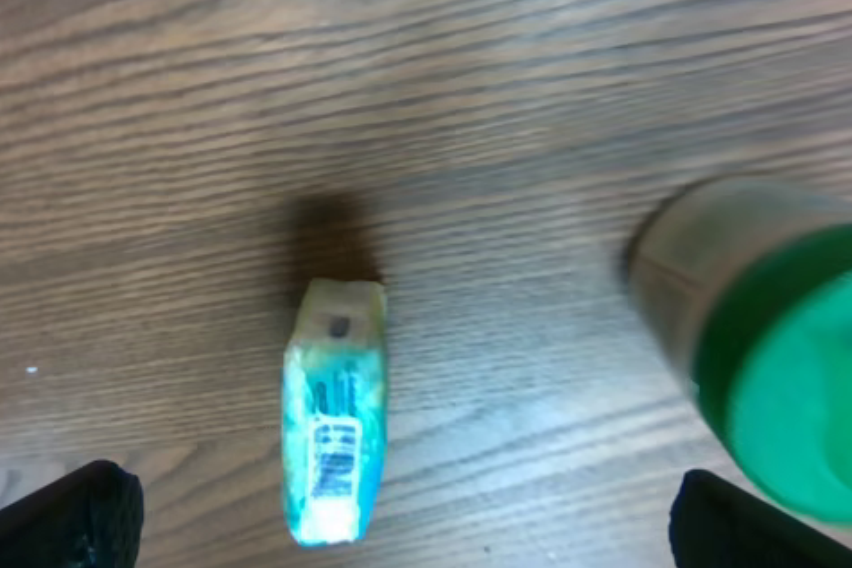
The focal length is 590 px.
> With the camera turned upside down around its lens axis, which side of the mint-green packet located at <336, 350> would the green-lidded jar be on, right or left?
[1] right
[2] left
2
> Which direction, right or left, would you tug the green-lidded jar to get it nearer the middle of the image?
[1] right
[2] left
2
